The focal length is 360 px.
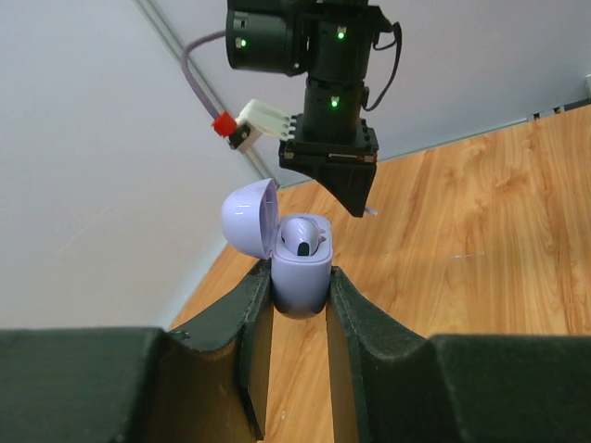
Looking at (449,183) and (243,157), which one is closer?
(449,183)

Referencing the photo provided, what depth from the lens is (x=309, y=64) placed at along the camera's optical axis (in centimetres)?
32.8

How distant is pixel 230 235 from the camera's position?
0.12 m

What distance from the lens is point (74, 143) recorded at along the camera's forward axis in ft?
2.15

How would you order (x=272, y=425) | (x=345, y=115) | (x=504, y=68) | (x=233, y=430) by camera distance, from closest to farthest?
(x=233, y=430) < (x=345, y=115) < (x=272, y=425) < (x=504, y=68)

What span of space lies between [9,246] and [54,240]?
0.06 meters

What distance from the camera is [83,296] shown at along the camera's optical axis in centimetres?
62.8

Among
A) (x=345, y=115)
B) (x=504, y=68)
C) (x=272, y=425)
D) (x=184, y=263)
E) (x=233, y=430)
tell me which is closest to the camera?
(x=233, y=430)

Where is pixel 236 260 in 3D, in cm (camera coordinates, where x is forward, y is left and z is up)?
(77.0, 12.6, -8.4)

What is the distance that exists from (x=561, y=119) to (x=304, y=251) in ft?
2.05

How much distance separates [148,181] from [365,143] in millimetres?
550

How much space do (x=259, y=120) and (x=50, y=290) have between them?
479mm

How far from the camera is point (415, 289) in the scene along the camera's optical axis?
1.495 ft

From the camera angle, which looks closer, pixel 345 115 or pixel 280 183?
pixel 345 115

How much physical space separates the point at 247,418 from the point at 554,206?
19.24 inches

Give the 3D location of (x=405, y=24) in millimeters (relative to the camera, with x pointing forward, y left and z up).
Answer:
(653, -201, 358)

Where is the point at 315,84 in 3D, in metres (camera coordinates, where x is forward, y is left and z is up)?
(0.333, -0.019, 0.126)

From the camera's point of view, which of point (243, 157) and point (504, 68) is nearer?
point (504, 68)

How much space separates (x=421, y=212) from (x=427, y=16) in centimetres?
35.6

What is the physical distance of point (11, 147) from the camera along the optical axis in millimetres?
580

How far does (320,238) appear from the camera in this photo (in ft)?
0.41

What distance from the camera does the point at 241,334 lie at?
78mm

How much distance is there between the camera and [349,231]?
24.85 inches
